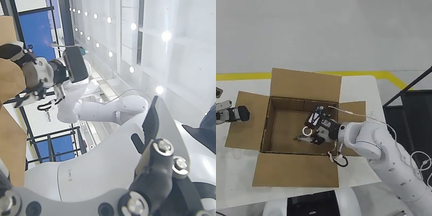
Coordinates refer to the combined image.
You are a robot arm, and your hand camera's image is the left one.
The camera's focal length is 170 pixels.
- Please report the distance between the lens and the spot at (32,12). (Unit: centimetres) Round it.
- 238 cm
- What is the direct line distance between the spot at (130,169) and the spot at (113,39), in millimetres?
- 7552 mm
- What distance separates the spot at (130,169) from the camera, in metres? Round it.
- 0.49 m
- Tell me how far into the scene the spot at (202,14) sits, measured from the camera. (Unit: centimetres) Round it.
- 446 cm
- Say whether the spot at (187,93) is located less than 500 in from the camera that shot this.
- Yes
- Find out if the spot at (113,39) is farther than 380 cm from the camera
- Yes
